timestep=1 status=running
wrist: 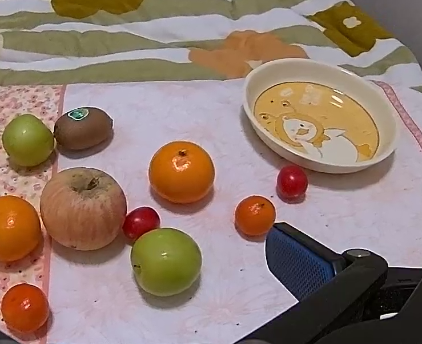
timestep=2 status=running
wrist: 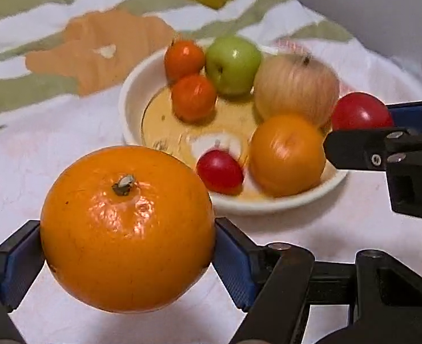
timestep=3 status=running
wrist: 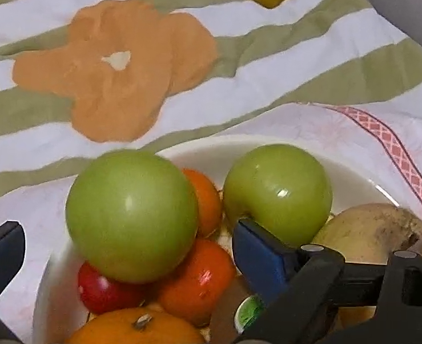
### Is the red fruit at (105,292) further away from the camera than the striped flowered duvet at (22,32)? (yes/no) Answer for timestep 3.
No.

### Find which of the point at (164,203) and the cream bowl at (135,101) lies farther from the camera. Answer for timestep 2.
The cream bowl at (135,101).

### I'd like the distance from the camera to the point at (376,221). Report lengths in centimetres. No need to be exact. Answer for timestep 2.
32 centimeters.

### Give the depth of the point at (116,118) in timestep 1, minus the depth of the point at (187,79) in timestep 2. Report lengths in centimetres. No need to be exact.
13 centimeters.

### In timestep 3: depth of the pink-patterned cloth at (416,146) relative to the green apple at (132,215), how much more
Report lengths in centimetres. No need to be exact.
14 centimeters.

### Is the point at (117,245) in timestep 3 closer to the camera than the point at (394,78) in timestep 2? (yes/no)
Yes.

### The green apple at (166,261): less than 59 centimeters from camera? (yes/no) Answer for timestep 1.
Yes.

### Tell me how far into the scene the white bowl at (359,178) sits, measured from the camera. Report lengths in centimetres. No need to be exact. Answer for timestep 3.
23 centimeters.

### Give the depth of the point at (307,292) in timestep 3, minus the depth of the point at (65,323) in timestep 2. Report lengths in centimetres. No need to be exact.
-15 centimeters.

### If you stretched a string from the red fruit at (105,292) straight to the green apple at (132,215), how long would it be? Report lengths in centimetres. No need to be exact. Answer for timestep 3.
5 centimeters.

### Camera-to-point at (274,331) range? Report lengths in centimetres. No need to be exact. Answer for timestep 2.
7 centimeters.

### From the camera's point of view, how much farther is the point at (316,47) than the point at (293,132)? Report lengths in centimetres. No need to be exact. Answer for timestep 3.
29 centimeters.

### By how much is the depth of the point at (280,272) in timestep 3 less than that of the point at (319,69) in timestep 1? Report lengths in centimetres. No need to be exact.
44 centimeters.

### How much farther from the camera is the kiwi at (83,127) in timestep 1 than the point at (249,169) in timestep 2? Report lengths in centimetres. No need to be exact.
10 centimeters.

